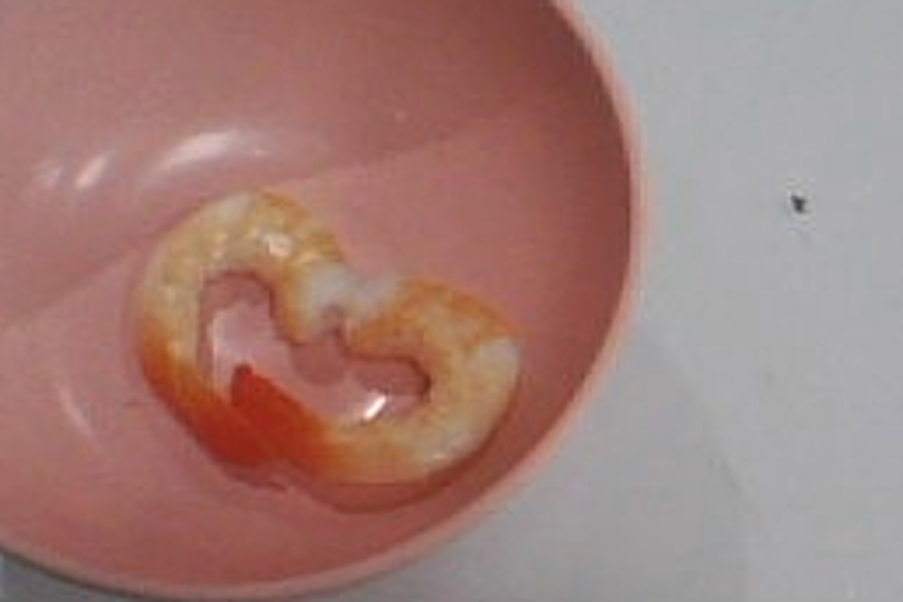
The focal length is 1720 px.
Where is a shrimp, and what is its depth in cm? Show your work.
Pixel: (411, 320)
Edge pixels: (264, 460), (359, 277)
Apparent size = √((359 − 264)² + (460 − 277)²) = 206 px
Physical size ≈ 3.9 cm
Distance from the camera = focal length × physical size / apparent size = 1720 × 3.9 / 206 = 32.6 cm
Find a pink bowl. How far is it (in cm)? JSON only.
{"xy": [201, 33], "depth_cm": 32.6}
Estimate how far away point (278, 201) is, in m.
0.333
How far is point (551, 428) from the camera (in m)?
0.265
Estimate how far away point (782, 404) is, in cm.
32.8
